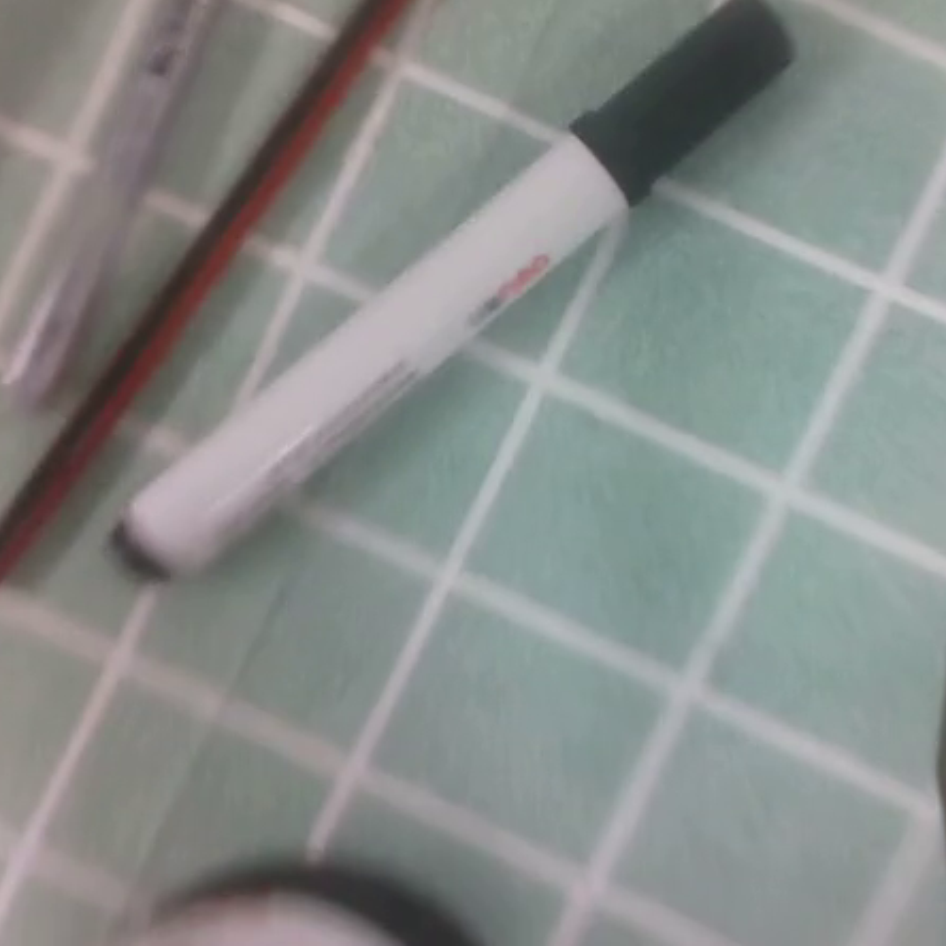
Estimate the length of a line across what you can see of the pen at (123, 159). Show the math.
Real span ≈ 1.1 cm
Edges: (98, 149), (153, 172)
Apparent span = √((153 - 98)² + (172 - 149)²) = 60 px
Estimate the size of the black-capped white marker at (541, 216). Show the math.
Real span ≈ 14.7 cm
Edges: (132, 565), (776, 17)
Apparent span = √((776 - 132)² + (565 - 17)²) = 846 px
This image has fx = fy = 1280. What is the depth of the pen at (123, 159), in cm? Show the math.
Distance = focal length × real span / apparent span = 1280 × 1.1 / 60 = 23.5 cm
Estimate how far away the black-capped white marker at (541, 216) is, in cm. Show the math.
Distance = focal length × real span / apparent span = 1280 × 14.7 / 846 = 22.2 cm
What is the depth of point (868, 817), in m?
0.235
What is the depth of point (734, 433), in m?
0.235
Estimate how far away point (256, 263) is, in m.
0.238
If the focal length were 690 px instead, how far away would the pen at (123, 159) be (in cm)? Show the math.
Distance = focal length × real span / apparent span = 690 × 1.1 / 60 = 12.7 cm
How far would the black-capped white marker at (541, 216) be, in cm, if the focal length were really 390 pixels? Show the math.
Distance = focal length × real span / apparent span = 390 × 14.7 / 846 = 6.8 cm
